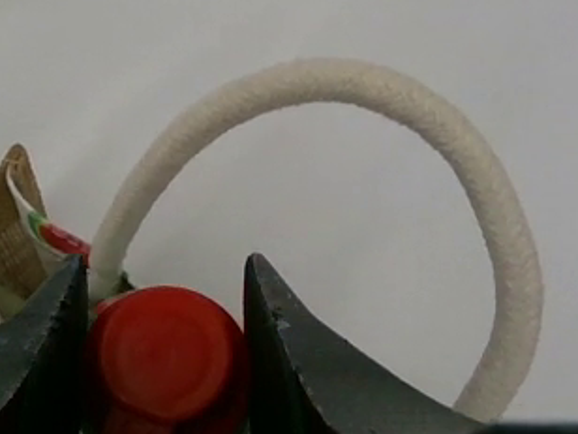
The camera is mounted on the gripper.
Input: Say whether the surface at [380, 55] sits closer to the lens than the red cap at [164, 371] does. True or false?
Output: False
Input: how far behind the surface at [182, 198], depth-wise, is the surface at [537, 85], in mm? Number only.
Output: 71
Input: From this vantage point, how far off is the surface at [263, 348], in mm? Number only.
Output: 116
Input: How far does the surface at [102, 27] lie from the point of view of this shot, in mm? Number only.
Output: 466
